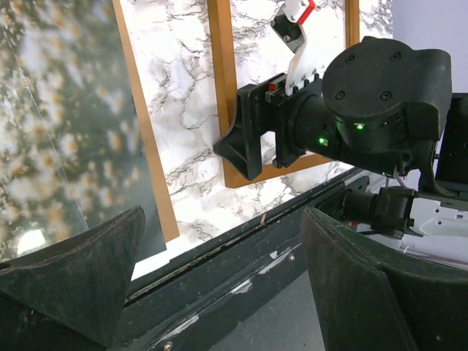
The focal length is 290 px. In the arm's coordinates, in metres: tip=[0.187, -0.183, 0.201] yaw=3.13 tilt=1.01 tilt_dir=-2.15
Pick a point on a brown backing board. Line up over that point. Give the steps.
Brown backing board: at (231, 175)
Where the gripper would land: (112, 187)
Error right in the picture ≈ 0.150 m
Error up in the picture ≈ 0.006 m
Picture right, in the arm's axes = (cos(yaw), sin(yaw)) = (cos(3.13), sin(3.13)) = (-1.000, 0.012)
Picture up, in the arm's axes = (-sin(yaw), cos(yaw)) = (-0.012, -1.000)
Move = error right × picture right + error up × picture up = 0.150 × (-1.000, 0.012) + 0.006 × (-0.012, -1.000) = (-0.150, -0.004) m
Target = tip + move = (0.187, -0.183) + (-0.150, -0.004) = (0.037, -0.187) m
Length of the move = √((-0.150)² + (-0.004)²) = 0.150 m
Lined up to begin with (within 0.02 m)? 0.150 ≥ 0.02, so no
